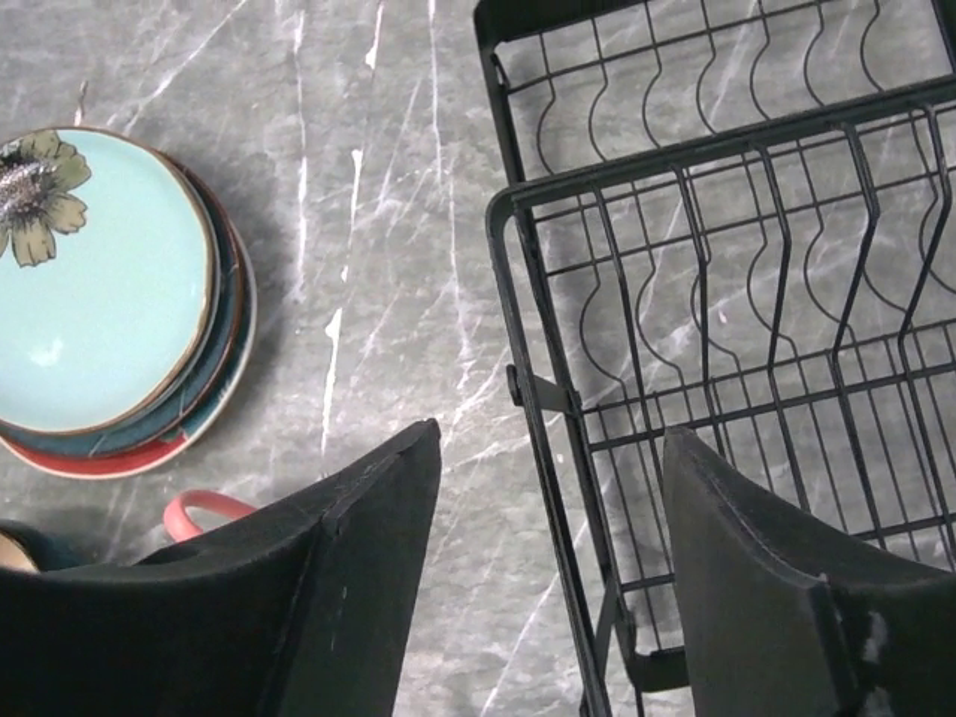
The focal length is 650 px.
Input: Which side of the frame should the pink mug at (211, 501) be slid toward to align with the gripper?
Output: right
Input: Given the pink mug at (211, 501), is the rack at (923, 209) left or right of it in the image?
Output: right
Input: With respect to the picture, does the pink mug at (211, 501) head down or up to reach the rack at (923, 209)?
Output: up
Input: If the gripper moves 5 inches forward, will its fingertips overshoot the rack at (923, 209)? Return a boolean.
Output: False
